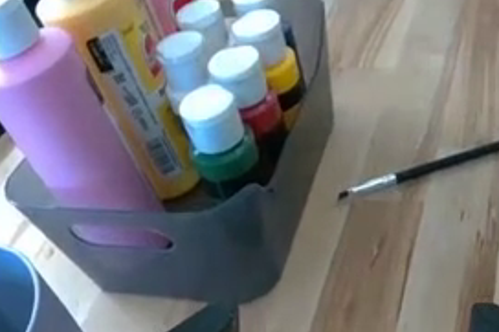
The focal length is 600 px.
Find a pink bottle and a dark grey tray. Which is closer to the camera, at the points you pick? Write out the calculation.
Pink bottle: pixel (28, 76), depth: about 26.1 cm
Dark grey tray: pixel (219, 266), depth: about 30.1 cm
Depths: 26.1 < 30.1
Closer to the camera: pink bottle
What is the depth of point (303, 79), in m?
0.35
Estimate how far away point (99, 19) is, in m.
0.30
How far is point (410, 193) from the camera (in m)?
0.36
